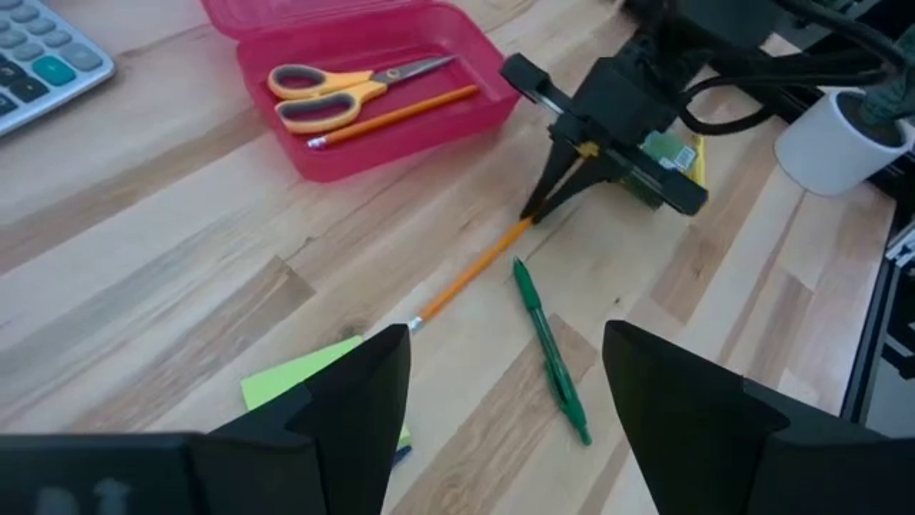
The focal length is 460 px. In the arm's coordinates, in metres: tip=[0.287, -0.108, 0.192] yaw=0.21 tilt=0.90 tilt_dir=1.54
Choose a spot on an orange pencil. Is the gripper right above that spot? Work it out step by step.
Orange pencil: pixel (369, 126)
Where the gripper would land: (382, 455)
Error right in the image ≈ -0.034 m
Error up in the image ≈ 0.257 m
Image right, in the arm's axes = (cos(yaw), sin(yaw)) = (cos(0.21), sin(0.21)) = (0.978, 0.208)
Image up, in the arm's axes = (-sin(yaw), cos(yaw)) = (-0.208, 0.978)
Move = error right · image right + error up · image up = -0.034 · (0.978, 0.208) + 0.257 · (-0.208, 0.978) = (-0.087, 0.244) m
Goal = tip + move = (0.287, -0.108) + (-0.087, 0.244) = (0.200, 0.136) m
Distance to move = √((-0.087)² + 0.244²) = 0.259 m
Lined up (within 0.02 m)? 0.259 ≥ 0.02, so no
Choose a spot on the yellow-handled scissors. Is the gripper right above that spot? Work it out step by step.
Yellow-handled scissors: pixel (338, 90)
Where the gripper would land: (382, 455)
Error right in the image ≈ -0.064 m
Error up in the image ≈ 0.288 m
Image right, in the arm's axes = (cos(yaw), sin(yaw)) = (cos(0.21), sin(0.21)) = (0.978, 0.208)
Image up, in the arm's axes = (-sin(yaw), cos(yaw)) = (-0.208, 0.978)
Move = error right · image right + error up · image up = -0.064 · (0.978, 0.208) + 0.288 · (-0.208, 0.978) = (-0.122, 0.268) m
Goal = tip + move = (0.287, -0.108) + (-0.122, 0.268) = (0.165, 0.160) m
Distance to move = √((-0.122)² + 0.268²) = 0.294 m
Lined up (within 0.02 m)? 0.294 ≥ 0.02, so no
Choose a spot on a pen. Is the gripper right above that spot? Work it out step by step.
Pen: pixel (558, 372)
Where the gripper would land: (382, 455)
Error right in the image ≈ 0.119 m
Error up in the image ≈ 0.058 m
Image right, in the arm's axes = (cos(yaw), sin(yaw)) = (cos(0.21), sin(0.21)) = (0.978, 0.208)
Image up, in the arm's axes = (-sin(yaw), cos(yaw)) = (-0.208, 0.978)
Move = error right · image right + error up · image up = 0.119 · (0.978, 0.208) + 0.058 · (-0.208, 0.978) = (0.104, 0.081) m
Goal = tip + move = (0.287, -0.108) + (0.104, 0.081) = (0.391, -0.027) m
Distance to move = √(0.104² + 0.081²) = 0.132 m
Lined up (within 0.02 m)? 0.132 ≥ 0.02, so no
